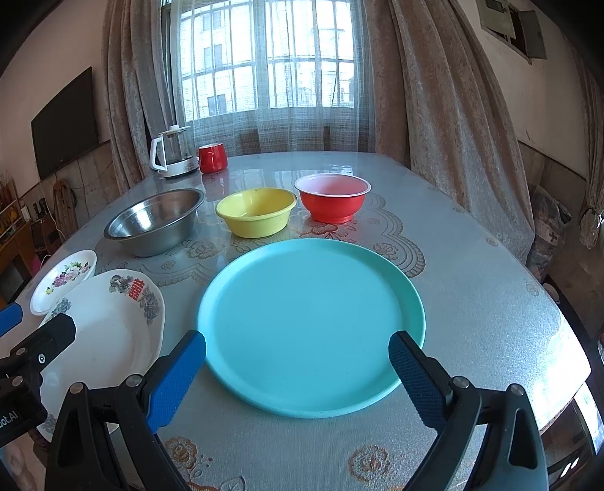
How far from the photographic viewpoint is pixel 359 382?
14.4cm

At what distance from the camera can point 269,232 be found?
0.313 meters

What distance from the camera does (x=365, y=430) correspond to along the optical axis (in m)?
0.113

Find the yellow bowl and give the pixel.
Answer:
(256, 213)

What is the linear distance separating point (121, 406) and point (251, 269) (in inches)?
8.36

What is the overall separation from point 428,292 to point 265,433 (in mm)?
206

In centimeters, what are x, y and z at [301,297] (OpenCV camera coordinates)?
(0.0, 5.0, 22.0)

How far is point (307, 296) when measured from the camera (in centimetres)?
22.1

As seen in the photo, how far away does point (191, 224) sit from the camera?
313 millimetres

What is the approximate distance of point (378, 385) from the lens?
0.137m

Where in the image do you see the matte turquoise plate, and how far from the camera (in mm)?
(311, 321), 195 mm

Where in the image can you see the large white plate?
[108, 333]

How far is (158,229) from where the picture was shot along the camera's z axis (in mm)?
250

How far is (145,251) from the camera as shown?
0.273 m

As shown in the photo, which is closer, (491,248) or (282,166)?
(491,248)

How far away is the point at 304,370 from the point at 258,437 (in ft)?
0.201

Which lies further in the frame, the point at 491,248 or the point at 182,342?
the point at 491,248

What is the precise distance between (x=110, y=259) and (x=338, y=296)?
0.361 metres

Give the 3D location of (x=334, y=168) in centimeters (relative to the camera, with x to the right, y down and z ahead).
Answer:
(9.4, -22.1, 63.8)

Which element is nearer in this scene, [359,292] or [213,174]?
[359,292]
